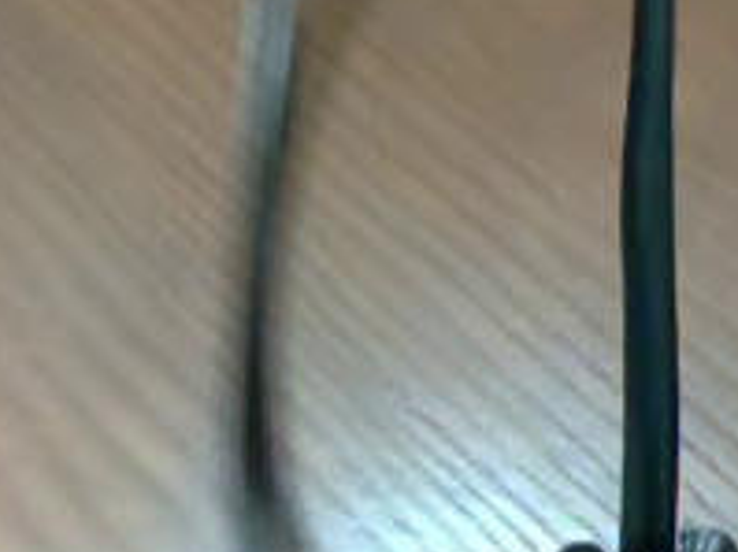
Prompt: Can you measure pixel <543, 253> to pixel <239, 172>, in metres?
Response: 0.056 m

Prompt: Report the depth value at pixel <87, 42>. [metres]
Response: 0.226 m

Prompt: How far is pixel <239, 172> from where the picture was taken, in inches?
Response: 8.1 in

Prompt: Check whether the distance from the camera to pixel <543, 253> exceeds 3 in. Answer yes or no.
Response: Yes

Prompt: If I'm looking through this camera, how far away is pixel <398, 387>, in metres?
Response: 0.185 m

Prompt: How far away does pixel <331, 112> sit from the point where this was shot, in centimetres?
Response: 19.8 cm

